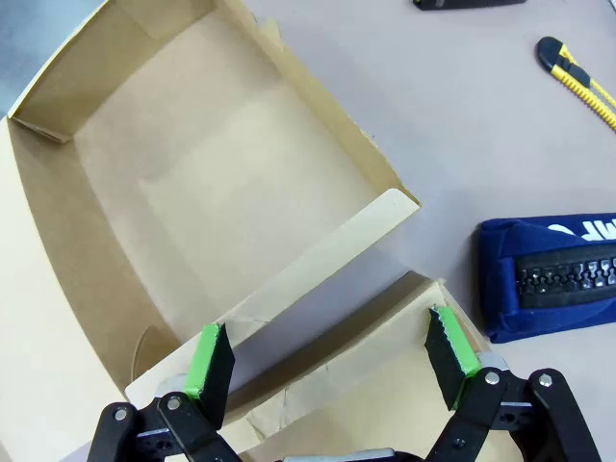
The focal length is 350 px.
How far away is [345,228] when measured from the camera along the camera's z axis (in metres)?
0.15

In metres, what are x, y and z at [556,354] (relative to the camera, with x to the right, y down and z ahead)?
(0.192, 0.091, 0.210)

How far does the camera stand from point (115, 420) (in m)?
0.08

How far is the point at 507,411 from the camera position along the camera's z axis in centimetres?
8.1

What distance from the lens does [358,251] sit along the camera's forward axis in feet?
0.49

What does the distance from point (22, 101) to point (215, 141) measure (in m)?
0.17

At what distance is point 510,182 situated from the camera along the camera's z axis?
0.22m

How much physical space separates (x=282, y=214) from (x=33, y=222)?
174mm

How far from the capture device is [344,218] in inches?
9.28

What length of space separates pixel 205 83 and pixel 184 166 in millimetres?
72

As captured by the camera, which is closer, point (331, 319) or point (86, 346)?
point (86, 346)

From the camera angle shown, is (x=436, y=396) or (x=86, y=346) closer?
(x=86, y=346)

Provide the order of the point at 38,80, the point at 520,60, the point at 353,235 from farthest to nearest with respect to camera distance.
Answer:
1. the point at 520,60
2. the point at 38,80
3. the point at 353,235

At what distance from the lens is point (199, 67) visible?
0.26 meters

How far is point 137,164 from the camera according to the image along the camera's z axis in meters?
0.26

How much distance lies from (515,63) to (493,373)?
0.26 metres

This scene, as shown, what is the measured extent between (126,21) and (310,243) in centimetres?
23.0

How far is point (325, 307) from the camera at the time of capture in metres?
0.23

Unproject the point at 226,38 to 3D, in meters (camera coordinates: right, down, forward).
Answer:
(-0.069, -0.169, 0.260)

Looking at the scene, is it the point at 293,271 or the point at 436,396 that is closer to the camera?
the point at 293,271

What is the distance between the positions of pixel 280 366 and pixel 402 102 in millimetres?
207

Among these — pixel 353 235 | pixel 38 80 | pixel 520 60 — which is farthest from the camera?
pixel 520 60

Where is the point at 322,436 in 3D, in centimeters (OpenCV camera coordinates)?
(1.1, 14.6, 22.7)
